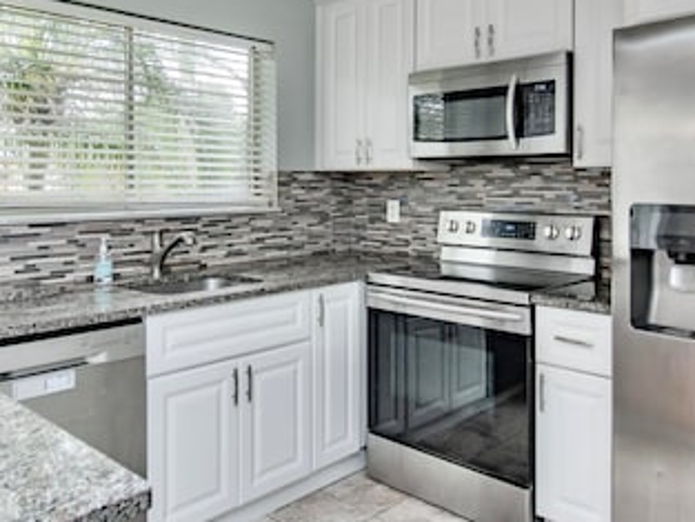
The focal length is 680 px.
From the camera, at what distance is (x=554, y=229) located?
2.93 meters

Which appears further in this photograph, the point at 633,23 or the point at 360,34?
the point at 360,34

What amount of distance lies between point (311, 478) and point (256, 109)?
1.74m

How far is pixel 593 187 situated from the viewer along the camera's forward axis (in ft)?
9.52

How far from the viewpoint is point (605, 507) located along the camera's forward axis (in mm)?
2443

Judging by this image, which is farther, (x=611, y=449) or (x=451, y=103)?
(x=451, y=103)

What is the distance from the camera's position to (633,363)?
2.09 meters

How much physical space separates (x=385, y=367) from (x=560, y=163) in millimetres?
1161

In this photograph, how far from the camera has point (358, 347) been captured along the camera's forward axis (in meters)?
3.05

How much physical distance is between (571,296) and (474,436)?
682 millimetres

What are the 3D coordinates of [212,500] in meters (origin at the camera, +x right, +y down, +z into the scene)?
(-0.49, 0.84, 2.50)

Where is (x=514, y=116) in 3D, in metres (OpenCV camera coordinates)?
(0.66, -0.59, 2.72)

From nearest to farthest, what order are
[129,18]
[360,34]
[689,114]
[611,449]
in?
[689,114]
[611,449]
[129,18]
[360,34]

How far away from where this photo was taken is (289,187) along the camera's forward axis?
11.5 ft

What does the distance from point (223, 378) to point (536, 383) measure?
3.66ft

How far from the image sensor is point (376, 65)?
3.26 m

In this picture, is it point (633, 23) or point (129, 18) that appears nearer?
point (633, 23)

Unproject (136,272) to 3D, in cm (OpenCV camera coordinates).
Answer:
(-90, 4, 284)

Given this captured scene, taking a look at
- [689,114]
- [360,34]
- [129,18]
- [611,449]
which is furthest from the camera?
[360,34]

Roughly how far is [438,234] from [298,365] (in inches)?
39.3

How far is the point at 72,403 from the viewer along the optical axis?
2.05 meters

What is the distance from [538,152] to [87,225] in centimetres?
182

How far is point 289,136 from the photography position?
347 cm
